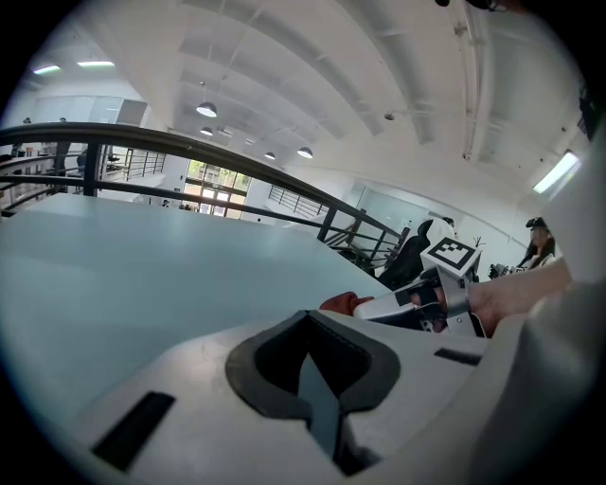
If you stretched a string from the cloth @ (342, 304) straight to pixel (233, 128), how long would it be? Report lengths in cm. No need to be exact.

Close to 696 centimetres.

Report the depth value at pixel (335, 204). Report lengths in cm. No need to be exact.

Depth: 108 centimetres.

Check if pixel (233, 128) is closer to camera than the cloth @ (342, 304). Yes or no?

No.

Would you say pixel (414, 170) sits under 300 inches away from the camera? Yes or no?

Yes.

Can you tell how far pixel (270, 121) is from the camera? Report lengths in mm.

4414 millimetres or so.

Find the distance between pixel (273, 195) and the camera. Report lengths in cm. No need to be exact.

That's 680 centimetres.

